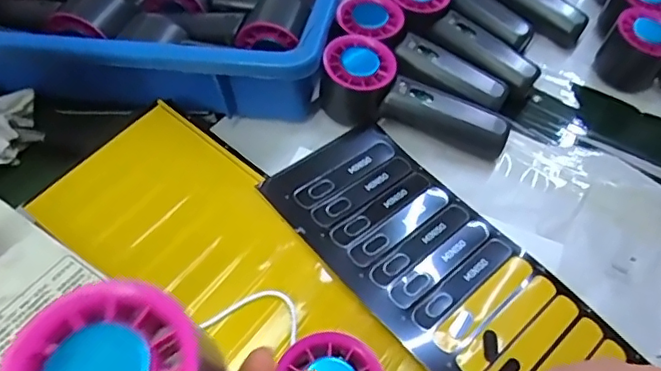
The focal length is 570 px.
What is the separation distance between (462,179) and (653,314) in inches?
6.37

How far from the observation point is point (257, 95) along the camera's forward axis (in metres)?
0.45

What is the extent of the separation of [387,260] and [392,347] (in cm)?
5.9

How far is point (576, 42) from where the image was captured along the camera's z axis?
524 mm

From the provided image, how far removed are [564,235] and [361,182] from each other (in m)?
0.15

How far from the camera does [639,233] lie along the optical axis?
1.348ft

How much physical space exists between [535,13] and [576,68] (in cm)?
6.5

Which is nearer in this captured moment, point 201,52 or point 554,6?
point 201,52

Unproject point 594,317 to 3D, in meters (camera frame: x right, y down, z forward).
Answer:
(0.174, 0.087, 0.364)

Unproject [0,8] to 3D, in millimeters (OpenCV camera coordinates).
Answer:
(-290, -157, 524)

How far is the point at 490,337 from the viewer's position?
35.2 cm

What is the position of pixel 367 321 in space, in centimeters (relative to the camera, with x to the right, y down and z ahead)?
(2.3, 8.4, 35.6)

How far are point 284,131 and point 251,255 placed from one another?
131 millimetres

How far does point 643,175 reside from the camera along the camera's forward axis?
1.445 feet

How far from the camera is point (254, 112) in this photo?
0.46 metres

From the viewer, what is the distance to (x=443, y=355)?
34.3 centimetres

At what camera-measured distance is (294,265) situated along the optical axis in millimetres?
367

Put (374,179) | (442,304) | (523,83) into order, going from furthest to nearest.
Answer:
(523,83) > (374,179) > (442,304)

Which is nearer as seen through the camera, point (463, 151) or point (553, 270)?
point (553, 270)

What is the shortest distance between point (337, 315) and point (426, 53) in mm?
230

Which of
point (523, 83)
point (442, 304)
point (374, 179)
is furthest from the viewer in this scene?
point (523, 83)

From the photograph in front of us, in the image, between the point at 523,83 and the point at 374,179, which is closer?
the point at 374,179

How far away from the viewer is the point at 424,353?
0.34 meters
